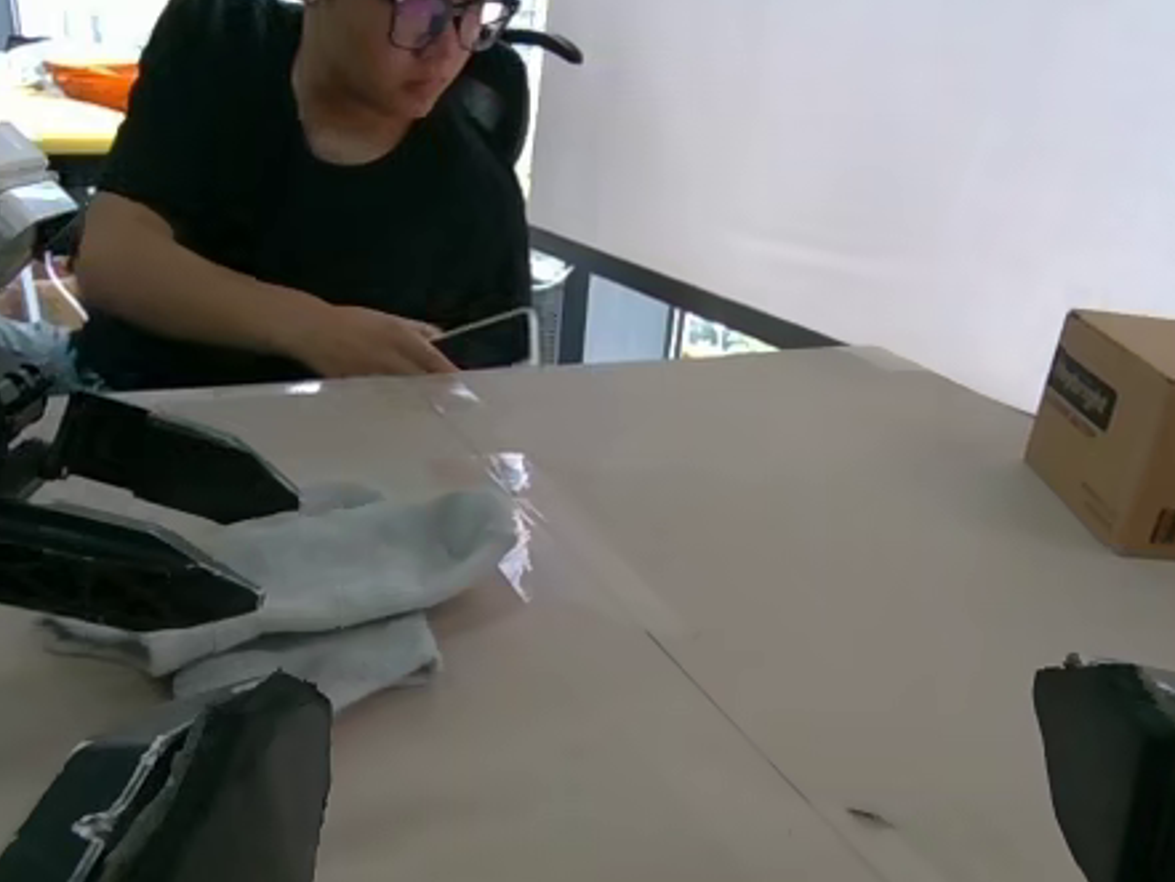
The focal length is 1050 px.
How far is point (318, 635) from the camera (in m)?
0.371
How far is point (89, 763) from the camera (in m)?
0.074
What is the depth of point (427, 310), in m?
0.890
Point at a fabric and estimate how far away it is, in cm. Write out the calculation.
Position in the image: (350, 571)
Edges: (148, 672), (513, 524)
Size in pixels = √((513 - 148)² + (672 - 524)²) = 394 px
True size ≈ 15.4 cm
Depth = focal length × true size / size in pixels = 1050 × 15.4 / 394 = 41.0 cm
